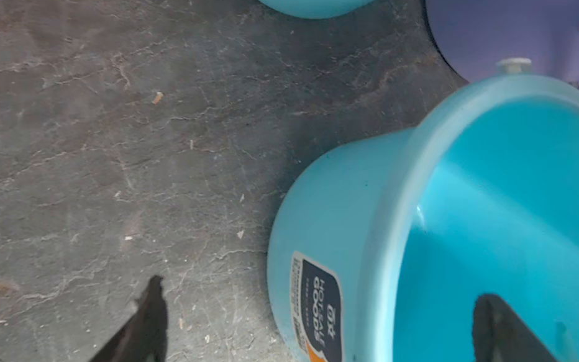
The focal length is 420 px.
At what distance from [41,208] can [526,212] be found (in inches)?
12.68

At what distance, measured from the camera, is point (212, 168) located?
1.039 feet

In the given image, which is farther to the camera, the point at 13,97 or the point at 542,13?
the point at 542,13

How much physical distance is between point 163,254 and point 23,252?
0.266 ft

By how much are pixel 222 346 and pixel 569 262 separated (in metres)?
0.243

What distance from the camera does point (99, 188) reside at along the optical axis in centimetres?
28.6

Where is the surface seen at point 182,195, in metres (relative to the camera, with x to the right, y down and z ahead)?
(-0.075, 0.007, 0.308)

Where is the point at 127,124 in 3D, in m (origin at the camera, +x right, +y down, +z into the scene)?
(-0.111, -0.038, 0.292)

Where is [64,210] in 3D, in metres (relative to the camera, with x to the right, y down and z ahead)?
(-0.140, 0.015, 0.279)

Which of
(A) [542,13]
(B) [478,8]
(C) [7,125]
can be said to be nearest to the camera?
(C) [7,125]

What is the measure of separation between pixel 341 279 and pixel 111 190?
0.557 ft

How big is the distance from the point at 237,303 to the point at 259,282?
0.067ft

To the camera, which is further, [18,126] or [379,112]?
[379,112]

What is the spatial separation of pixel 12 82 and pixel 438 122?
0.255 metres

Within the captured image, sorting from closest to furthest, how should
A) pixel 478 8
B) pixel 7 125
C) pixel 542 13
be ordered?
pixel 7 125
pixel 542 13
pixel 478 8

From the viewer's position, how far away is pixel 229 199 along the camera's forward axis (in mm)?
323

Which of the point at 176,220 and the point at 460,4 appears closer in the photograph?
the point at 176,220

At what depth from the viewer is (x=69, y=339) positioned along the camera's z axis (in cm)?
28.4

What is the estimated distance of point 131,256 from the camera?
0.296 metres

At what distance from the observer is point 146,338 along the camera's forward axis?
0.329 feet

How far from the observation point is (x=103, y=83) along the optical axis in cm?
28.4

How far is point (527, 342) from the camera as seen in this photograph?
8.8cm

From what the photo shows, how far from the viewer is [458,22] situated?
1.198 ft
